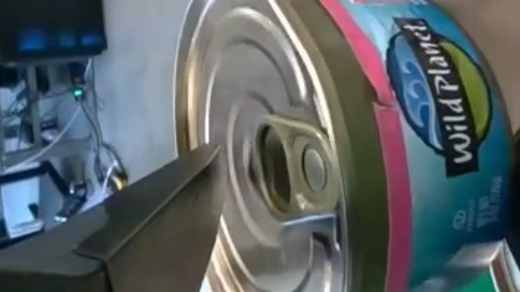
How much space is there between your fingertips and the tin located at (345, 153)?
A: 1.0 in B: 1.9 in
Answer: A
